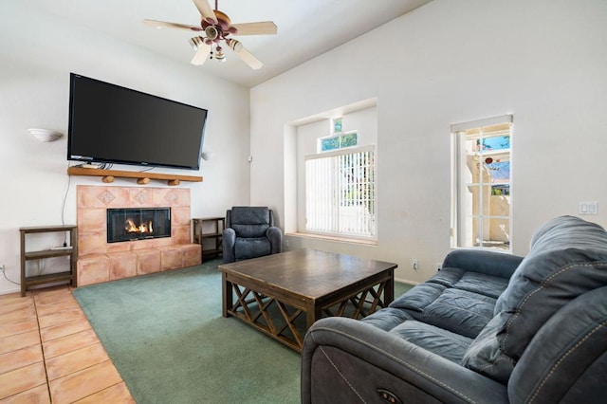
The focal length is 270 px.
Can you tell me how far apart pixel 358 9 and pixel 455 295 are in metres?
3.45

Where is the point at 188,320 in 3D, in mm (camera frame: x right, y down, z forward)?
(-1071, 1098, 2490)

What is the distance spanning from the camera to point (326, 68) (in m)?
4.41

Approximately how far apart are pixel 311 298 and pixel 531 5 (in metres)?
3.48

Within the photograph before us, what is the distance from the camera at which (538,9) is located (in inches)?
102

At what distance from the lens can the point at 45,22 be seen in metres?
3.47

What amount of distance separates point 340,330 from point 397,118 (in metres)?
3.20

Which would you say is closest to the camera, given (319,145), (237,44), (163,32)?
(237,44)

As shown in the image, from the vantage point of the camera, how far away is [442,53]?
3.19 m

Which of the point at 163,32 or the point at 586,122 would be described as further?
the point at 163,32

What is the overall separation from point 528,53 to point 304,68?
3.17 m

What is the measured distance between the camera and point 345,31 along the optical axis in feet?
12.6

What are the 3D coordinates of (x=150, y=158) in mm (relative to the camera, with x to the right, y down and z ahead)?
(-2373, -668, 4148)

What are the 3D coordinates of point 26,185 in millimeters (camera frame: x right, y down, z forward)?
(-3490, -209, 3369)

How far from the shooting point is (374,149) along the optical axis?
4.12 meters

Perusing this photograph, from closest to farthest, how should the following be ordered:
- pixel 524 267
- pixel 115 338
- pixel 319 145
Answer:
pixel 524 267, pixel 115 338, pixel 319 145

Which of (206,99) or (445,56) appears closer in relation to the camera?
(445,56)

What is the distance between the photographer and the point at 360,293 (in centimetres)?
241

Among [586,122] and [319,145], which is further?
[319,145]

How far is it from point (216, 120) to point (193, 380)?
4.60 metres

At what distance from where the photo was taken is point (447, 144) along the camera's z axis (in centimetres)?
317

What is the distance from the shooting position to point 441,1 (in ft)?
10.4

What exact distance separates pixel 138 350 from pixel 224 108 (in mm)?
4514
